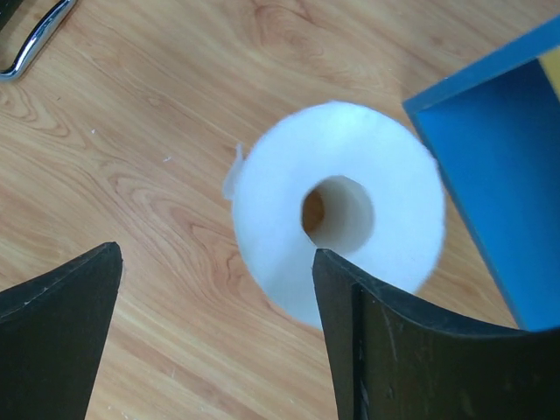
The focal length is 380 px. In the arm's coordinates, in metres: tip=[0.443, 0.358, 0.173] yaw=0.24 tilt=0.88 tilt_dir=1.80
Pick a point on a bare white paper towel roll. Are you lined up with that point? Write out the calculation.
Bare white paper towel roll: at (339, 153)
Where the gripper would land if lowered straight down: (224, 230)
Error right in the image ≈ 0.059 m
Error up in the image ≈ 0.044 m
Image right, in the arm's axes = (cos(yaw), sin(yaw)) = (cos(0.24), sin(0.24)) = (0.971, 0.238)
Image up, in the arm's axes = (-sin(yaw), cos(yaw)) = (-0.238, 0.971)
Move = error right * image right + error up * image up = 0.059 * (0.971, 0.238) + 0.044 * (-0.238, 0.971) = (0.047, 0.057) m
New position = tip + move = (0.443, 0.358) + (0.047, 0.057) = (0.490, 0.415) m
Length of the move = sqrt(0.047^2 + 0.057^2) = 0.074 m
Lined up (within 0.02 m)? 0.074 >= 0.02, so no
